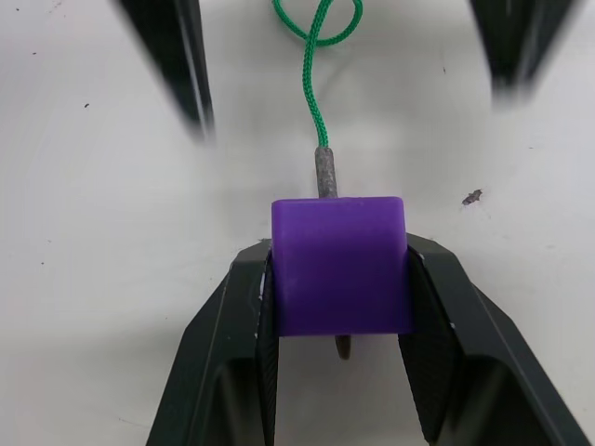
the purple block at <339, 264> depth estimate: 76 millimetres
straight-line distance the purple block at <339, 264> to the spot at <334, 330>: 13 millimetres
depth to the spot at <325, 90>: 117 millimetres
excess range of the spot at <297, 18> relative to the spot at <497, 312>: 60 millimetres
